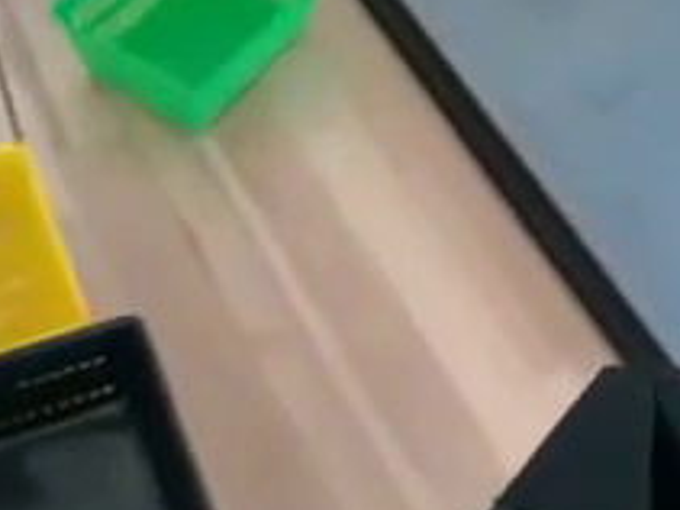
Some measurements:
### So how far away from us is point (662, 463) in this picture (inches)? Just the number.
3.4

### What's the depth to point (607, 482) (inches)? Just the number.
3.0

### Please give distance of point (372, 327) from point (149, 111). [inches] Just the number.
8.2

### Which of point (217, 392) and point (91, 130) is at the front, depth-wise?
point (217, 392)

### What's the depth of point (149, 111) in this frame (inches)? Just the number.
27.4

